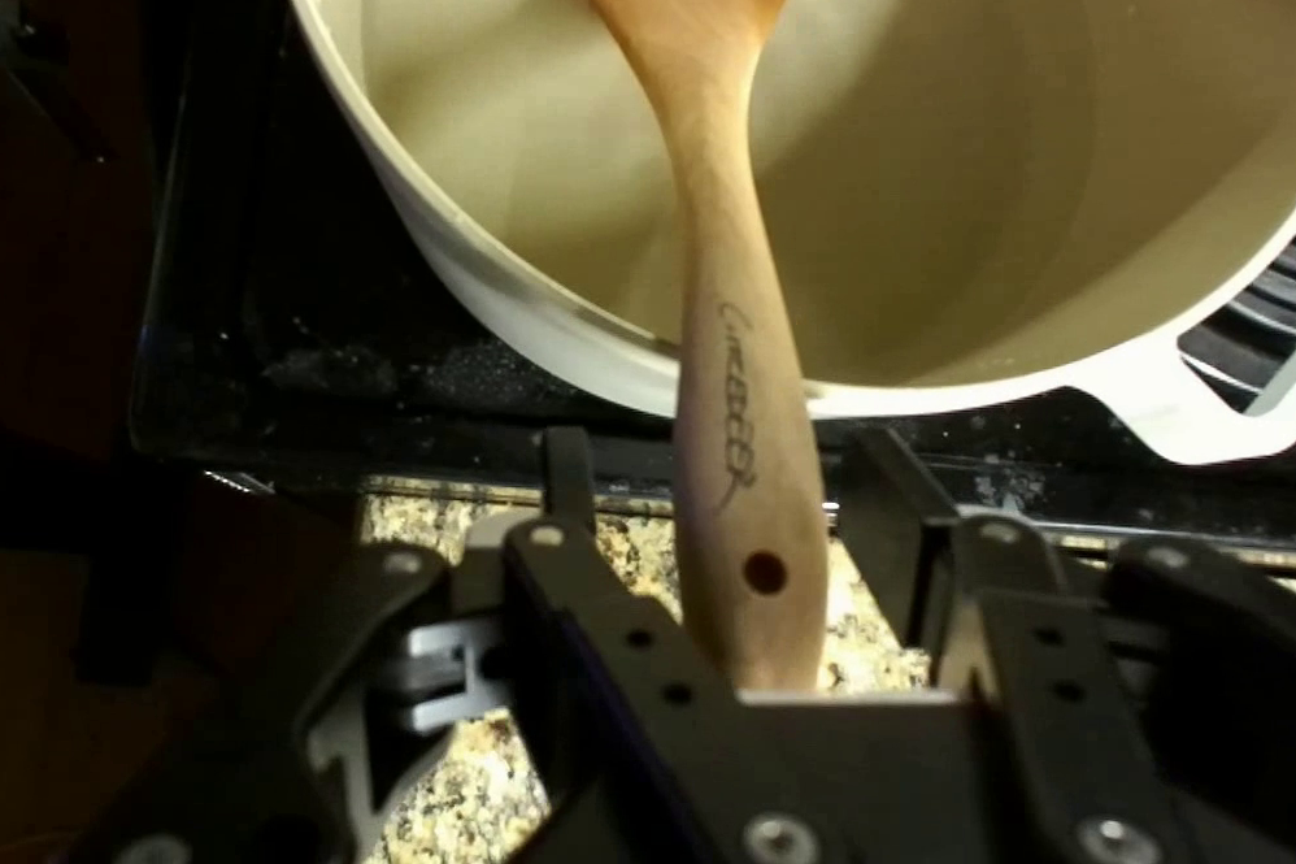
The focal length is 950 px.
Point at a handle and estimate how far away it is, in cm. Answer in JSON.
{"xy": [751, 525], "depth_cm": 15.0}
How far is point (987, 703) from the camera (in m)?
0.094
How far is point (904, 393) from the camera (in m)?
0.188
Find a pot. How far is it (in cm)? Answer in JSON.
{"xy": [1057, 103], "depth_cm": 29.6}
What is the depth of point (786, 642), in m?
0.144
